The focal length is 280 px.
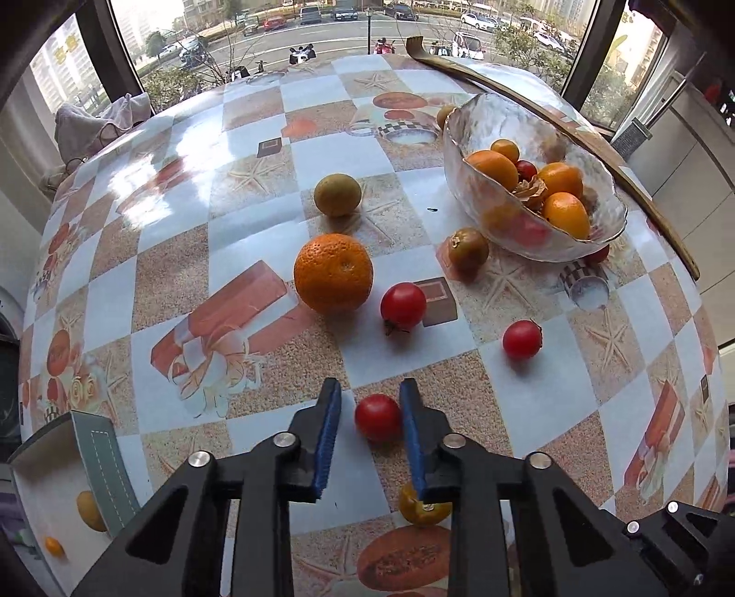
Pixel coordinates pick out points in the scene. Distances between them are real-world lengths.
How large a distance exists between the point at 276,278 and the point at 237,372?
5.4 centimetres

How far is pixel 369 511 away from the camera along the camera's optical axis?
107 mm

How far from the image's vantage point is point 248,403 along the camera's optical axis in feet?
0.408

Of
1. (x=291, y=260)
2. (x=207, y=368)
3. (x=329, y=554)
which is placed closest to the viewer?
(x=329, y=554)

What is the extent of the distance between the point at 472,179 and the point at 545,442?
0.139 m

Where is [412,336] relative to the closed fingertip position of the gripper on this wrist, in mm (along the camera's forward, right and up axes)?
(7, 21, 24)

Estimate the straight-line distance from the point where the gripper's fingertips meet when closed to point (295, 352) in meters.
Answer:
0.040

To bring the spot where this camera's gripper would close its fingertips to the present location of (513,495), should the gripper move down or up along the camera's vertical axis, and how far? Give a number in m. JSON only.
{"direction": "down", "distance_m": 0.017}

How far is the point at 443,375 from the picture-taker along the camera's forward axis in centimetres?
13.1

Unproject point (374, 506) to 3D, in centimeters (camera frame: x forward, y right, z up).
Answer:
(10.8, 0.2, -8.8)

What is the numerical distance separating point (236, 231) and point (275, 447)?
0.138m

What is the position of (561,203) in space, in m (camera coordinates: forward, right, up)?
(0.133, 0.115, 0.067)

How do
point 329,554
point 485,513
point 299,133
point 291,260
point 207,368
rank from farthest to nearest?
1. point 299,133
2. point 291,260
3. point 207,368
4. point 329,554
5. point 485,513

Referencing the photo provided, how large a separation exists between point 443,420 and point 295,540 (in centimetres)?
9.5

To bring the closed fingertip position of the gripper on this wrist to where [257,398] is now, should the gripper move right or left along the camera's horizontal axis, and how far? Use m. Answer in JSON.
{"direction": "left", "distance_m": 0.054}

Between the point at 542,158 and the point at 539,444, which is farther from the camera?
the point at 542,158

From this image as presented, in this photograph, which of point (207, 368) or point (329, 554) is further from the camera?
point (207, 368)

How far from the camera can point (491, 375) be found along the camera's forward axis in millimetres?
130

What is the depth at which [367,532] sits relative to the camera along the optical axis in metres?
0.103

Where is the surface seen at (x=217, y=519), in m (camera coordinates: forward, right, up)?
(0.052, -0.041, -0.055)

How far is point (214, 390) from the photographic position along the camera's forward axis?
12.6 cm

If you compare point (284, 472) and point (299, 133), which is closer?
point (284, 472)

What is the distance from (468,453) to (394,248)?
0.376 ft

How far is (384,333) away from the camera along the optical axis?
5.42 inches

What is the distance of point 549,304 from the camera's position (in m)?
0.144

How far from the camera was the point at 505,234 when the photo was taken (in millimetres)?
129

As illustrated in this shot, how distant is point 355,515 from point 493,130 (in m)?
0.257
